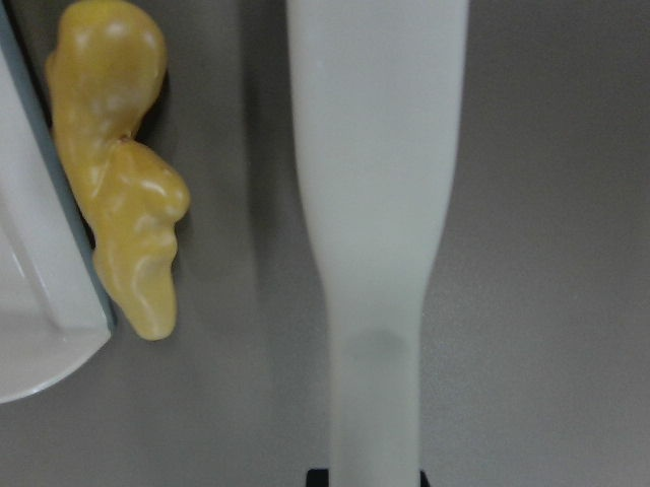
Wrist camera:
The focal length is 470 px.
- Which sits further from the lens, the spot at pixel [420, 435] or the spot at pixel [261, 90]?
- the spot at pixel [420, 435]
- What's the distance from my viewpoint to the spot at pixel [123, 83]?
- roughly 17.0 cm
- what depth is the spot at pixel [396, 326] at
- roughly 11.6 cm
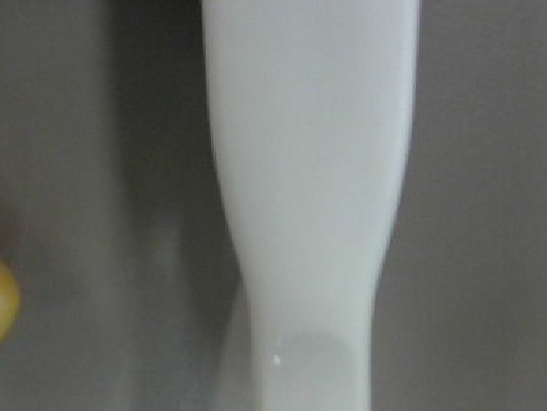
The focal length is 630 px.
- Which sits further from the lens, the spot at pixel [348, 23] or the spot at pixel [213, 399]?
- the spot at pixel [213, 399]
- What's the distance from my viewpoint to the spot at pixel [302, 123]?
- roughly 11.0 cm
- what depth is the spot at pixel [148, 10] at
- roughly 16.6 cm
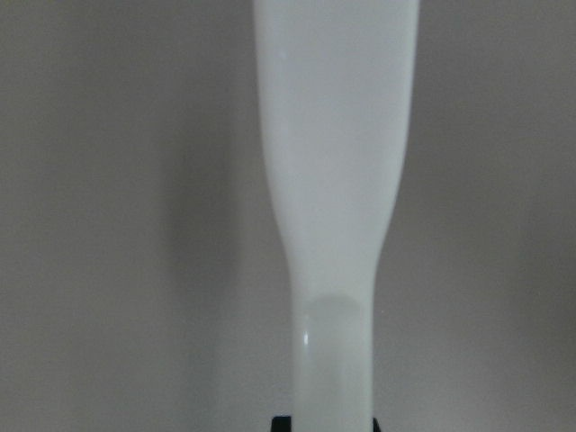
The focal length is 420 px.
- What's the distance from my viewpoint to the spot at pixel [412, 229]?
- roughly 33.9 cm
- what depth is the spot at pixel [147, 360] at
- roughly 35.3 cm
